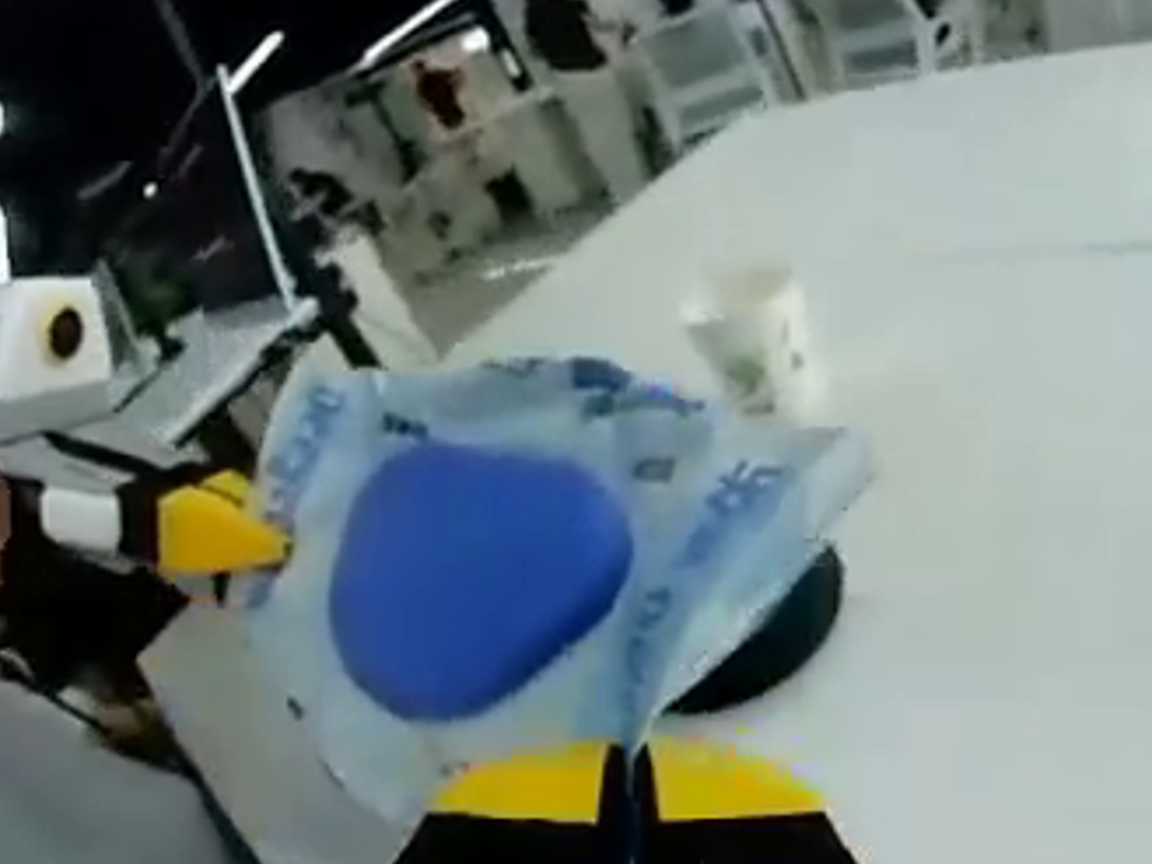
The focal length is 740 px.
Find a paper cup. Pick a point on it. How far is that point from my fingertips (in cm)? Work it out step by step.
Where the fingertips would meet: at (666, 707), depth ≈ 12.8 cm
Paper cup: at (751, 313), depth ≈ 39.3 cm
Ahead = object depth - fingertip depth = 39.3 - 12.8 = 26.5 cm
Right of the fingertips ≈ 6.7 cm
Down from the fingertips ≈ -10.5 cm
Total distance = √(ahead² + right² + down²) = √(26.5² + 6.7² + (-10.5)²) = 29.3 cm
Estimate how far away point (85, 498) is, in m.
0.22
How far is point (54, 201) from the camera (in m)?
4.03
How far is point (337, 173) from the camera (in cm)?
521.1
